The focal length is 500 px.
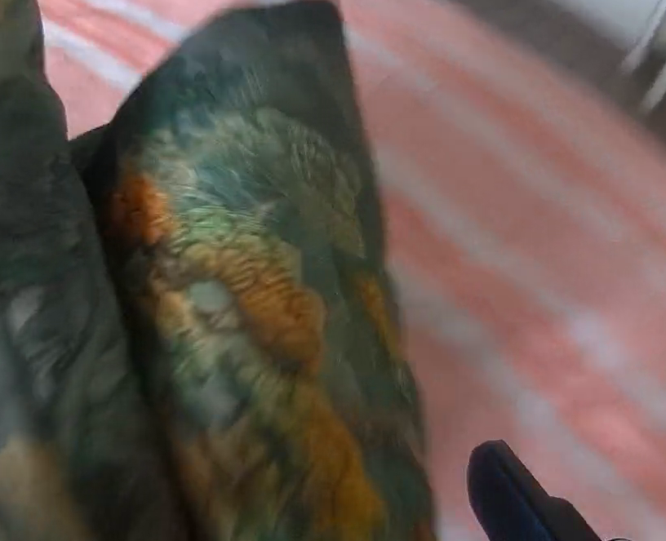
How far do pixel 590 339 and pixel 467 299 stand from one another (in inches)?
4.36

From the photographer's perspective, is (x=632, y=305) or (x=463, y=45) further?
(x=463, y=45)

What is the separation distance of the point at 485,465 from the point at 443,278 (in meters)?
0.27

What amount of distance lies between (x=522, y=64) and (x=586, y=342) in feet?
1.05

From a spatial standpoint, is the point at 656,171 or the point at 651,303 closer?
the point at 651,303

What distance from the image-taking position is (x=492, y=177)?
1.364 ft

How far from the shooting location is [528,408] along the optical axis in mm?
323

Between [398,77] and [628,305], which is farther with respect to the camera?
[398,77]

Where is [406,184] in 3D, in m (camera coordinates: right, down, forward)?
(0.060, -0.069, 0.400)

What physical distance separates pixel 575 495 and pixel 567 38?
1.76 m

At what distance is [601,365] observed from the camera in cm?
34.9

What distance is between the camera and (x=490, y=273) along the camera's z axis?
0.37m

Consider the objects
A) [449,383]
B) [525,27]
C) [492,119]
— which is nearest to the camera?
[449,383]

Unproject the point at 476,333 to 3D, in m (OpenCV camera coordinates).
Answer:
(0.101, 0.042, 0.343)

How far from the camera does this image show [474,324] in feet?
1.14

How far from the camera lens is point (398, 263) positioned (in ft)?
1.19

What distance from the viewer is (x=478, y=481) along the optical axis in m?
0.10

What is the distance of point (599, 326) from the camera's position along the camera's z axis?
0.36 m

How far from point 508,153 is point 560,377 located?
20.2 cm

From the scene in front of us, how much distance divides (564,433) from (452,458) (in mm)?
92

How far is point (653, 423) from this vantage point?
0.33m

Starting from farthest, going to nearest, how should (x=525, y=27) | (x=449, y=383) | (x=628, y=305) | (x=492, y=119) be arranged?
1. (x=525, y=27)
2. (x=492, y=119)
3. (x=628, y=305)
4. (x=449, y=383)

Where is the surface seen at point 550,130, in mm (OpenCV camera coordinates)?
(219, -139, 455)
